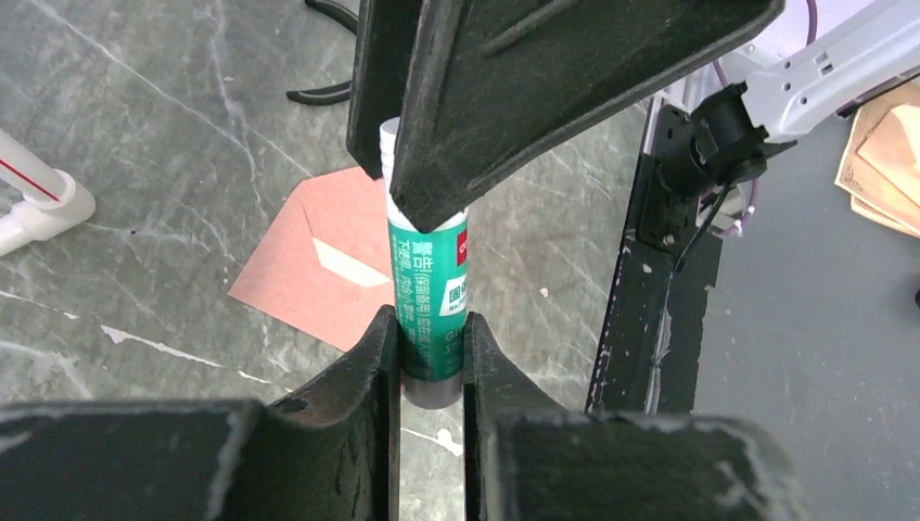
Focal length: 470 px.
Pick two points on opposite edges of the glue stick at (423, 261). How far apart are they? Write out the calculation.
True size: about 1.8 cm
Edges: (392, 265), (465, 258)
Apparent size = sqrt((465 - 392)^2 + (265 - 258)^2) = 73 px
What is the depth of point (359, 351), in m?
0.104
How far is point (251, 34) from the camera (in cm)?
48.7
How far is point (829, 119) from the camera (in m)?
0.685
